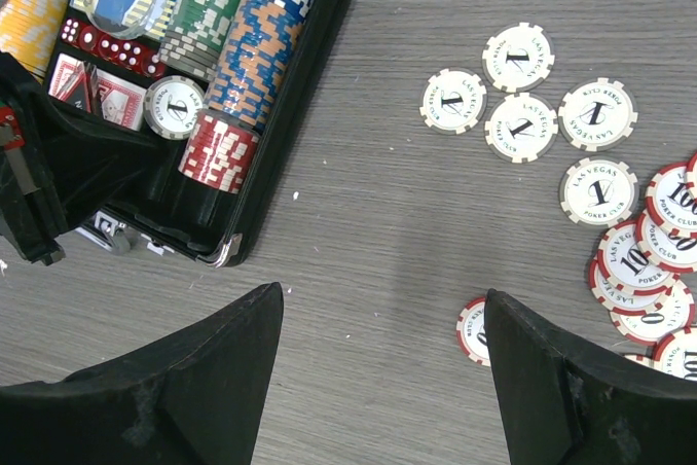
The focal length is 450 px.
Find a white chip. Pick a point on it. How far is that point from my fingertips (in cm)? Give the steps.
Where the fingertips would meet: at (379, 298), depth ≈ 14.9 cm
White chip: at (521, 129), depth ≈ 24.9 cm
Ahead = object depth - fingertip depth = 24.9 - 14.9 = 10.0 cm
Right of the fingertips ≈ 7.8 cm
Down from the fingertips ≈ -8.4 cm
Total distance = √(ahead² + right² + down²) = √(10.0² + 7.8² + (-8.4)²) = 15.2 cm
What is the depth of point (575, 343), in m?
0.096
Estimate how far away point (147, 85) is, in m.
0.299
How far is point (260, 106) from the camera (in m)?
0.261
